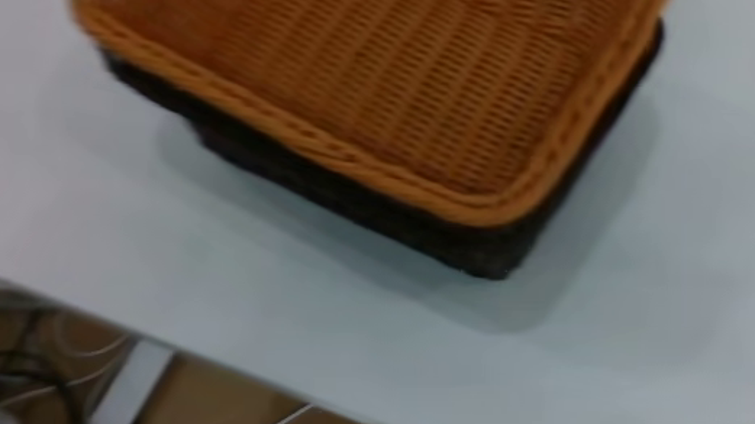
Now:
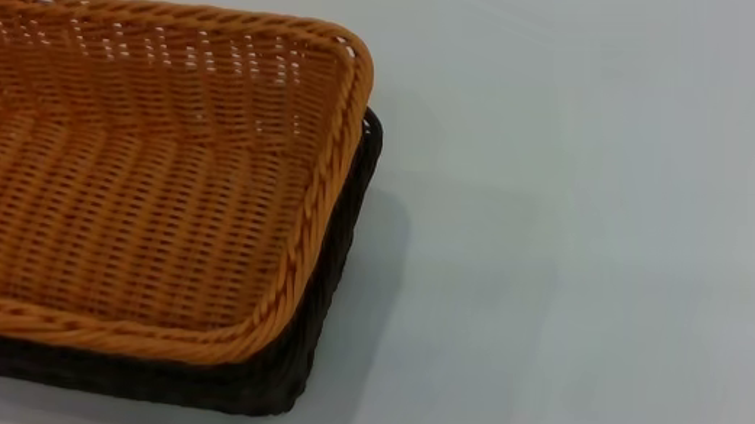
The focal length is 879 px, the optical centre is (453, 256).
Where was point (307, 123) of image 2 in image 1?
[594, 15]
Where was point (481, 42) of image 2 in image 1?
out of view
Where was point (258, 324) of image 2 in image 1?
[510, 200]
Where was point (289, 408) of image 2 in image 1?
[502, 278]
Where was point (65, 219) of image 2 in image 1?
[355, 55]
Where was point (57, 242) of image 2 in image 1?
[344, 75]
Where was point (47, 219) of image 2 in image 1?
[340, 51]
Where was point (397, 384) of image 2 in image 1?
[610, 285]
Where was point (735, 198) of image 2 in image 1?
out of view
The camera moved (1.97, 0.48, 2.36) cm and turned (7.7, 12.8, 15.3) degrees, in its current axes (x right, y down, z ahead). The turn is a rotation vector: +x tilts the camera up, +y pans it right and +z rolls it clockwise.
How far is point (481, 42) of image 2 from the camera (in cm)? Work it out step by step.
In image 1: out of view, so can't triangulate
Depth by eye ≈ 67.6 cm
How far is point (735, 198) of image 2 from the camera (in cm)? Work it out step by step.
In image 1: out of view, so can't triangulate
Depth by eye ≈ 58.5 cm
